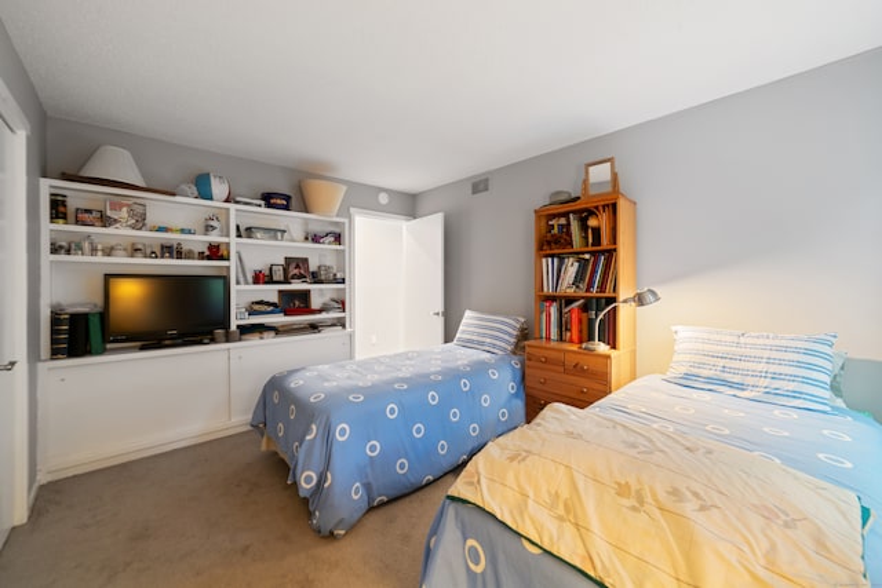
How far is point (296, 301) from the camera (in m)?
3.666
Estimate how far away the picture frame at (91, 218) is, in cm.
259.4
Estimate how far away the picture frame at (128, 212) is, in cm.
270.9
